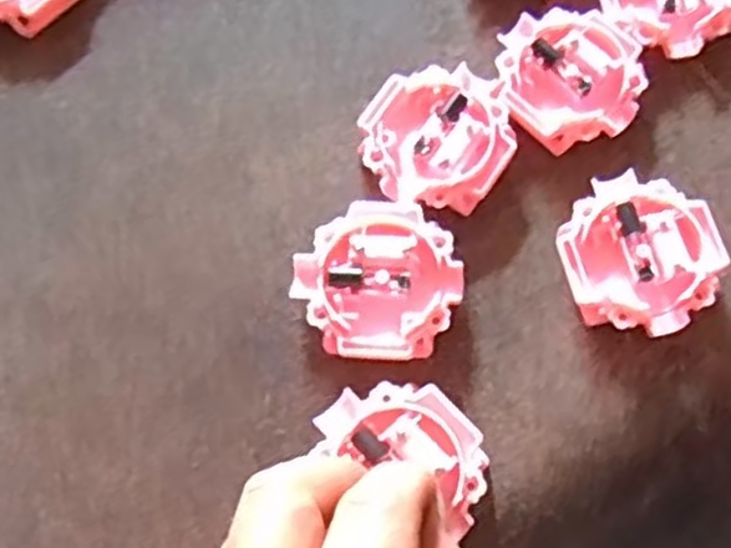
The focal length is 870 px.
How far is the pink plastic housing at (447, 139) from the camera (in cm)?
31.3
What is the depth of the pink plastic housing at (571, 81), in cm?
32.0
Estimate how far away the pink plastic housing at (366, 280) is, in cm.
29.4
